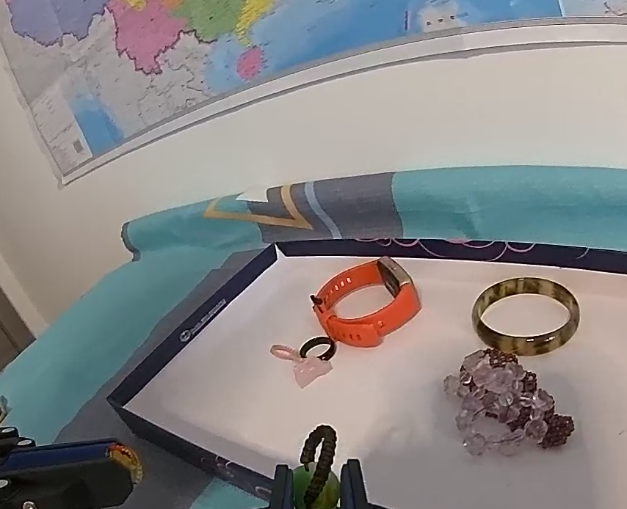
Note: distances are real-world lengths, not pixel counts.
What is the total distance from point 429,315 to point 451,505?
130 mm

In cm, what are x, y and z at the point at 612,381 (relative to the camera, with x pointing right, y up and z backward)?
(14.2, -5.1, -17.2)

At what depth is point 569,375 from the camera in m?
0.18

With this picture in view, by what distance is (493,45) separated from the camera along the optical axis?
0.948ft

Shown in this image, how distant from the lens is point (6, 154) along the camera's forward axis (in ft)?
2.65

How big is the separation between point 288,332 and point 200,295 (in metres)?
0.13

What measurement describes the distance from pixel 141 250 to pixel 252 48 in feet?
1.17

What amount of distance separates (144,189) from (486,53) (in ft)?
1.58

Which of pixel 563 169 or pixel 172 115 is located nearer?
pixel 563 169

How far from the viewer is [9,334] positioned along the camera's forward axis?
4.022 feet

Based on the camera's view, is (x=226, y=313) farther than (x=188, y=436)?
Yes

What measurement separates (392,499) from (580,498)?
0.08 metres

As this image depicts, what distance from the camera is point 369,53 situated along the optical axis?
0.35m

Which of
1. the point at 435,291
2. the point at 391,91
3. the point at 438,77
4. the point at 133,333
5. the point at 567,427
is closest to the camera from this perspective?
the point at 567,427

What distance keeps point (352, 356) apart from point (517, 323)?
0.10m

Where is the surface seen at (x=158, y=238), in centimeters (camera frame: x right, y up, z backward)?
(-20.8, 2.8, -59.1)

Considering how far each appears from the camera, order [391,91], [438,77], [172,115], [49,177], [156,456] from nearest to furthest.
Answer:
[156,456] → [438,77] → [391,91] → [172,115] → [49,177]

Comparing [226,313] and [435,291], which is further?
[226,313]

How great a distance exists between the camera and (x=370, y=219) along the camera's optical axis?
40.3cm

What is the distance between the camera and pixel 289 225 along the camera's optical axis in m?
0.46

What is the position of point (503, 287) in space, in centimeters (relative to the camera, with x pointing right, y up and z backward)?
(11.3, -1.6, -25.2)

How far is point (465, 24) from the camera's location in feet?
0.96

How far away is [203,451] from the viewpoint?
185mm
